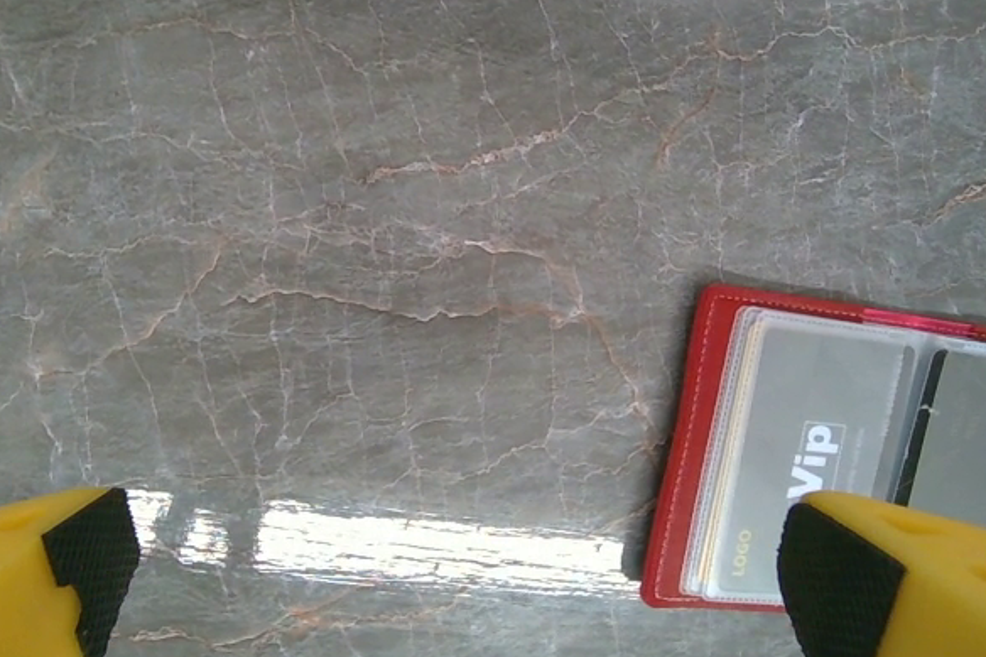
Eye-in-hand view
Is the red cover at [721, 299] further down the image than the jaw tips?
No

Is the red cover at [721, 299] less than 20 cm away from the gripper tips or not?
Yes

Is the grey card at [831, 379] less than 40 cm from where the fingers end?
Yes

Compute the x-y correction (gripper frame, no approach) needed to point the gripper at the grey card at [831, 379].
Right 11.8 cm and down 4.8 cm

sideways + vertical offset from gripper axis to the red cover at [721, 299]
Right 8.0 cm and down 2.3 cm

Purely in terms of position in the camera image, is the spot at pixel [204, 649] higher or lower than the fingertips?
Lower

